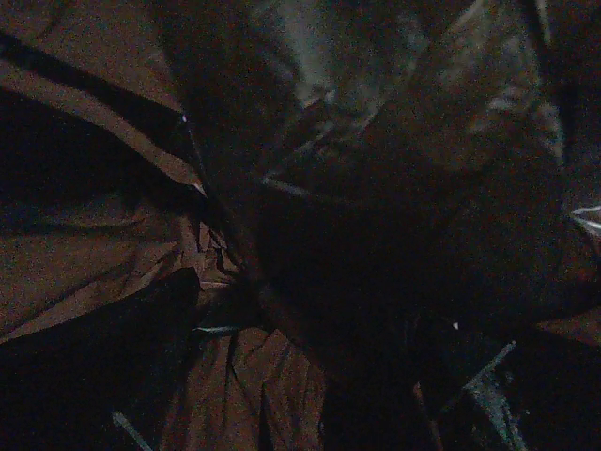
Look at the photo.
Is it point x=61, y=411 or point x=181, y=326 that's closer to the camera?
point x=61, y=411

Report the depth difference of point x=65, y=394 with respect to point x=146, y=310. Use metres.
-0.034 metres

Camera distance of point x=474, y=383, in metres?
0.084 metres

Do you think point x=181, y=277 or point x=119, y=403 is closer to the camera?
point x=119, y=403

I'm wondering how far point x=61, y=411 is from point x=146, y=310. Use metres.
0.036 metres

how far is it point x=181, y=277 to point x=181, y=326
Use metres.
0.017 metres

